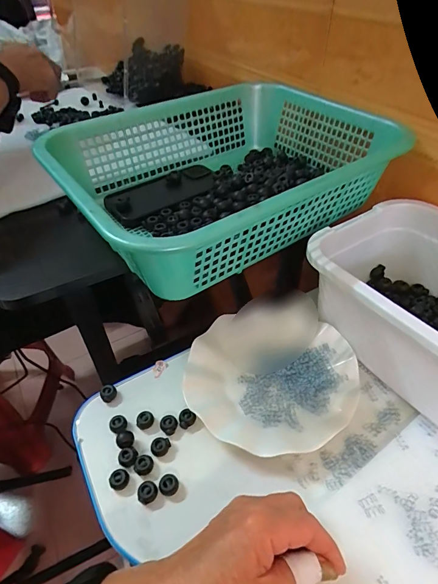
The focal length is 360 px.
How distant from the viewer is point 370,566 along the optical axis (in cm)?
28.4

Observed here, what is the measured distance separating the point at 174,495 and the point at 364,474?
178 millimetres

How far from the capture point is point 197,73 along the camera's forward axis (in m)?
0.82

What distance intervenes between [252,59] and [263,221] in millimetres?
710

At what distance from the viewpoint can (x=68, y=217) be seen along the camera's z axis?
51.1 centimetres

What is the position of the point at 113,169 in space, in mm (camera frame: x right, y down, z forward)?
(-148, -172, 507)

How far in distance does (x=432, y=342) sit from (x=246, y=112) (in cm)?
46.0

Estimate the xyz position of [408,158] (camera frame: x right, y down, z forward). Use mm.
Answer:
(245, -173, 468)

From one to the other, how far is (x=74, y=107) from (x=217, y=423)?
29.71 inches

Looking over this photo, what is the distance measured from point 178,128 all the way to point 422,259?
1.291 ft

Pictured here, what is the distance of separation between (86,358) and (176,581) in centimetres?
112.6

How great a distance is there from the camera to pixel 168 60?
2.569ft

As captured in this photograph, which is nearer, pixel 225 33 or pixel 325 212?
pixel 325 212

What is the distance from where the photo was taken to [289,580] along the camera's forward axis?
0.24 m

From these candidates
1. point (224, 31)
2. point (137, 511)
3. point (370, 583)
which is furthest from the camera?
point (224, 31)

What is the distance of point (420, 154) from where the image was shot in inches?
18.41

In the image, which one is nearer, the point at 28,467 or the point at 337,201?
the point at 337,201

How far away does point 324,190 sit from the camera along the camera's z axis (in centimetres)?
38.1

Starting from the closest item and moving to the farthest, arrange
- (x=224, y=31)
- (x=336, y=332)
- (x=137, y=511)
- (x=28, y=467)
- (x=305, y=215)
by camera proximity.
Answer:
(x=137, y=511), (x=305, y=215), (x=336, y=332), (x=224, y=31), (x=28, y=467)

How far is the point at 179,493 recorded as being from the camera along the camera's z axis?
0.34 m

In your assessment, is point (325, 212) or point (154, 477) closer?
point (154, 477)

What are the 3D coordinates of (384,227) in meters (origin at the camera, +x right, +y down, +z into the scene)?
(0.214, -0.084, 0.467)

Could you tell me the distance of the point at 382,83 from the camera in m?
0.46
